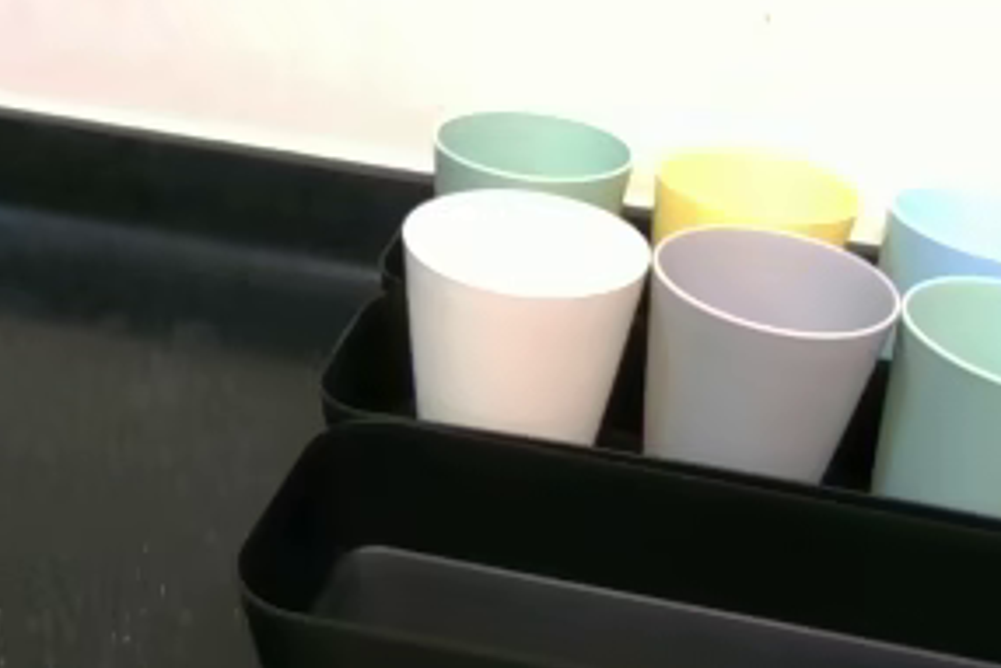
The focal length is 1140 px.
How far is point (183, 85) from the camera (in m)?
0.51
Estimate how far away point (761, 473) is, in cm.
34.8
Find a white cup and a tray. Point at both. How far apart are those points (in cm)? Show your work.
White cup: at (526, 264), depth ≈ 38.8 cm
Tray: at (540, 606), depth ≈ 34.1 cm
Gap in the image plane ≈ 11.1 cm
Depth gap = 38.8 - 34.1 = 4.7 cm
Straight-line distance = √(gap in the image plane² + depth gap²) = √(11.1² + 4.7²) = 12.1 cm
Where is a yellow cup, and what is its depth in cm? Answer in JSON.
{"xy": [806, 190], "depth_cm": 43.3}
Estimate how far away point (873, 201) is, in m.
0.48
